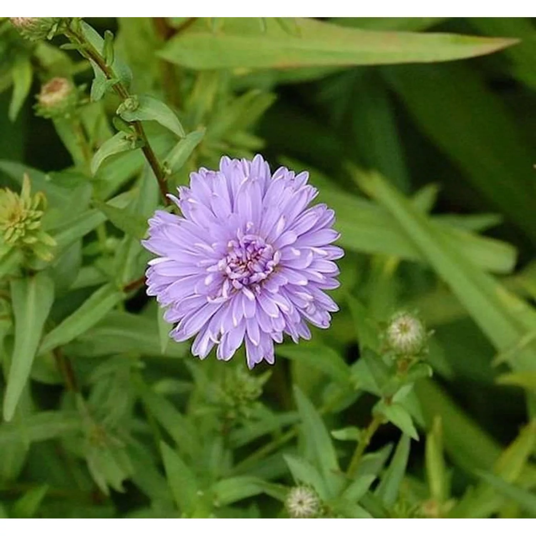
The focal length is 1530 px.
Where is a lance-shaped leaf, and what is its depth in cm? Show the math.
Pixel: (314, 47)
Opposite edges: (164, 47), (515, 41)
Apparent size = sqrt((515 - 164)**2 + (47 - 41)**2) = 351 px
True size ~ 8.7 cm
Distance from the camera = focal length * true size / apparent size = 1530 * 8.7 / 351 = 37.9 cm
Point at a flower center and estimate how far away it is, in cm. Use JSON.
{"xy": [248, 261], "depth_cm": 26.0}
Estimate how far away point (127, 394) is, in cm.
35.6
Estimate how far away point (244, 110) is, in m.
0.390
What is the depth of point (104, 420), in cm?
35.4
